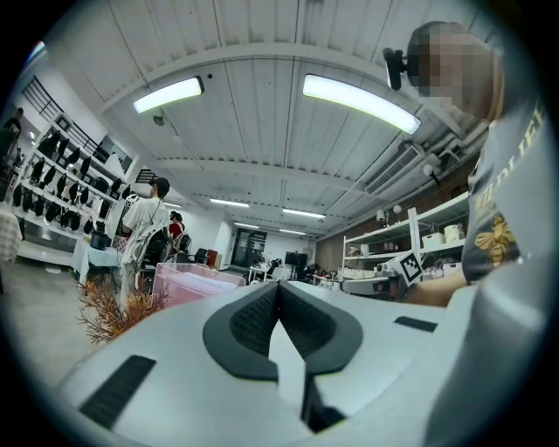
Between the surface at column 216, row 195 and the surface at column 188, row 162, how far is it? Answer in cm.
192.1 cm
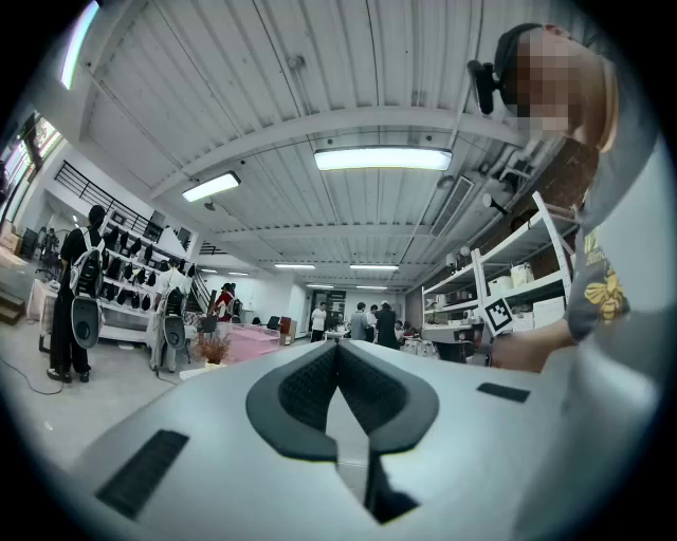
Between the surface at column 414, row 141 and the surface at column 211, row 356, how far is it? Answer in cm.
241.9 cm
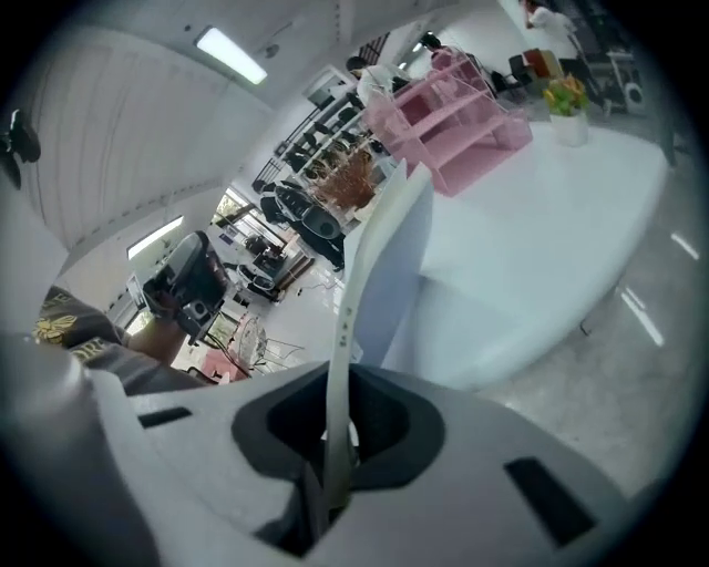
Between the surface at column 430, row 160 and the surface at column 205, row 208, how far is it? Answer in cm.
465.7 cm
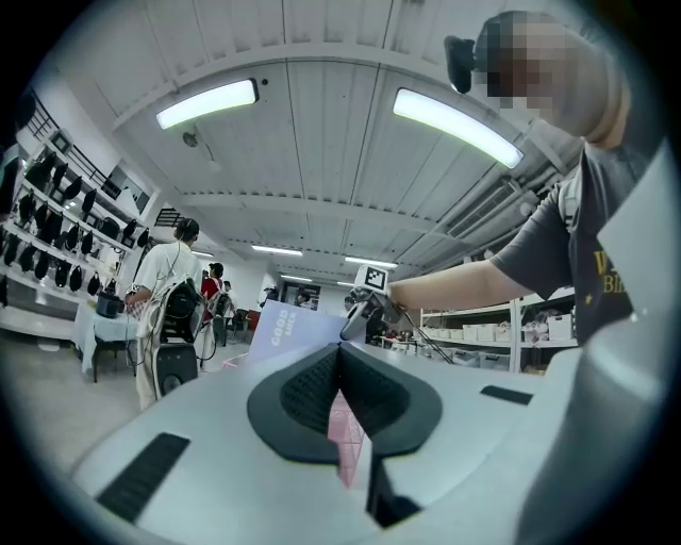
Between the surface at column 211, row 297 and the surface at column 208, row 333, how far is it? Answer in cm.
53.3 cm
